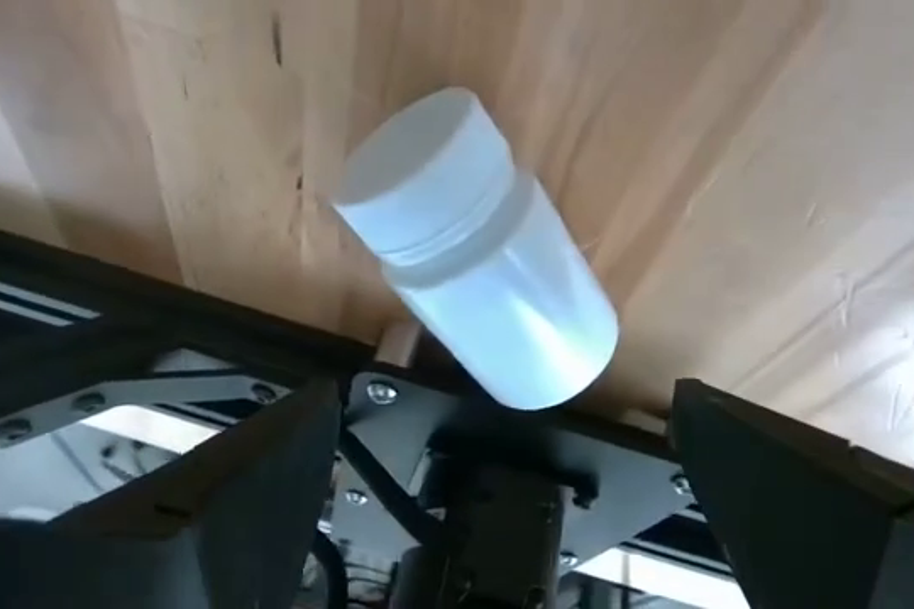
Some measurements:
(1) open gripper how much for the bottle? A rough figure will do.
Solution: 0.04 m
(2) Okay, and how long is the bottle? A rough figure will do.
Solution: 0.08 m
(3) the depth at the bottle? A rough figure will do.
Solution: 0.10 m
